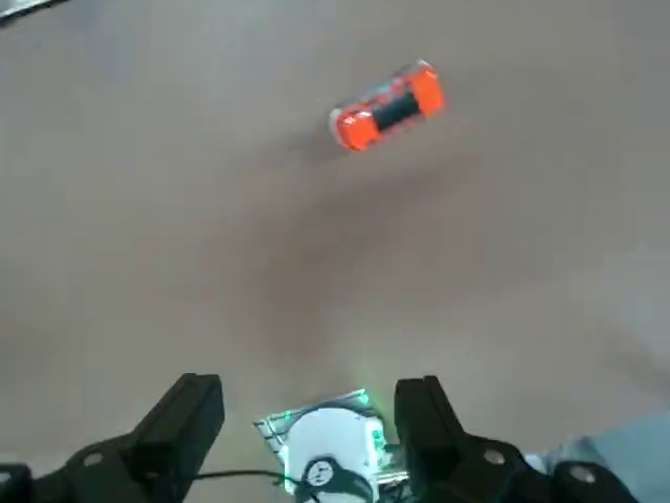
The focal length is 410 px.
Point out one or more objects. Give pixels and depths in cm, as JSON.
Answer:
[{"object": "orange-and-blue bus", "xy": [388, 108], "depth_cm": 42.2}]

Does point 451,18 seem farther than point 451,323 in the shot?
No

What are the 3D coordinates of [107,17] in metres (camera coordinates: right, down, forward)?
(-0.236, -0.244, 0.411)

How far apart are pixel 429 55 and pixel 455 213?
196 mm

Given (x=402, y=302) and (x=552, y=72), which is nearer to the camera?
(x=552, y=72)

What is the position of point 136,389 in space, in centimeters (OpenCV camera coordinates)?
(-32.1, 21.2, 64.0)

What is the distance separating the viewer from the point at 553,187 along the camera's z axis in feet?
1.73

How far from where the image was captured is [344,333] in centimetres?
61.5

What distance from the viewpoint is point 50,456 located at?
698 mm

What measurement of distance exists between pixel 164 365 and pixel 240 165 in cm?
34.2

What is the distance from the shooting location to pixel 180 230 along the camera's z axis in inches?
20.53

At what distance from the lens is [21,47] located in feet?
1.37

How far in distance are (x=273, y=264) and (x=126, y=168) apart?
215mm

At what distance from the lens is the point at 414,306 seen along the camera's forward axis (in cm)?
60.0

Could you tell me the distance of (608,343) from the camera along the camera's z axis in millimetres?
660

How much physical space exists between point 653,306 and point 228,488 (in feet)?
2.64

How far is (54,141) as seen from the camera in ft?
1.52

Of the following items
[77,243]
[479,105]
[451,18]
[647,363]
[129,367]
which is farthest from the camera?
[647,363]
